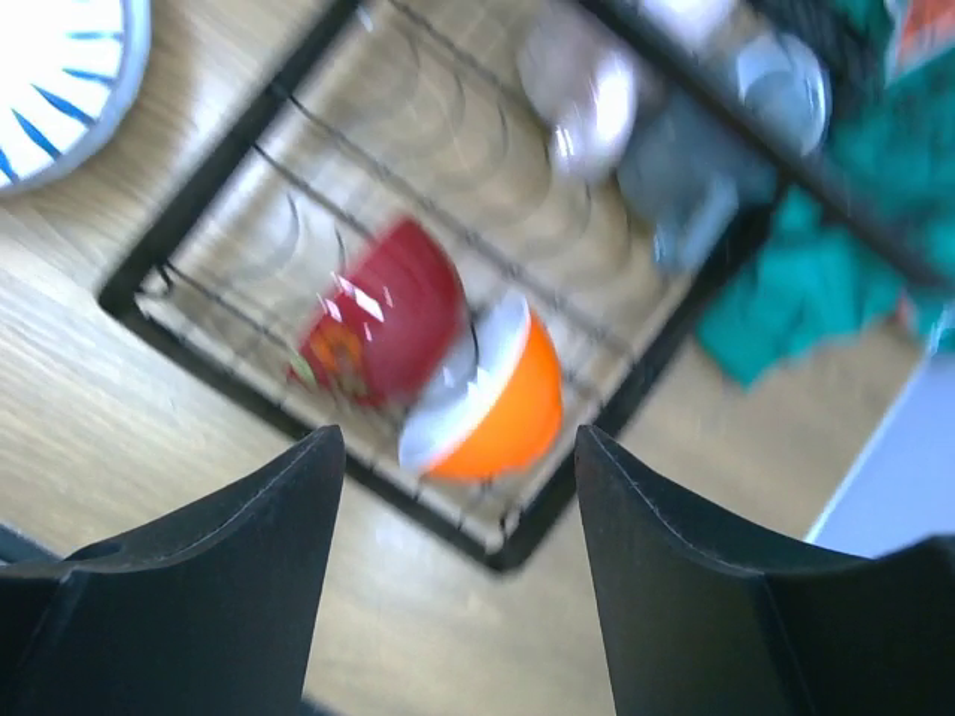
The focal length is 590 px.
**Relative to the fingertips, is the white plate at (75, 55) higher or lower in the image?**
higher

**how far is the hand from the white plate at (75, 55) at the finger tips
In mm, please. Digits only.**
343

